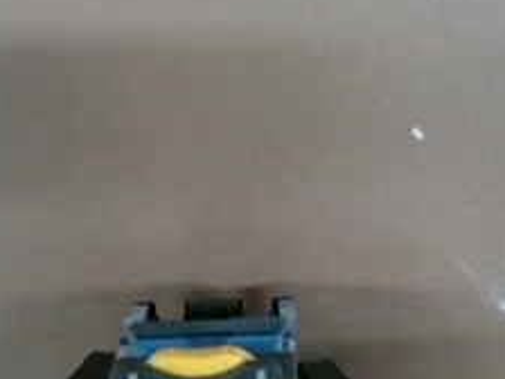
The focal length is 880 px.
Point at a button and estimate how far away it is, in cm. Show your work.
Location: (206, 362)
Endpoints: (147, 364), (253, 360)
Span in the image = √((253 - 147)² + (364 - 360)²) = 106 px
Real span ≈ 1.6 cm
Distance = focal length · real span / span in the image = 880 · 1.6 / 106 = 13.3 cm
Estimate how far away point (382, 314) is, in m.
0.173
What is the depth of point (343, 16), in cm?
16.7
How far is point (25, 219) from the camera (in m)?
0.171
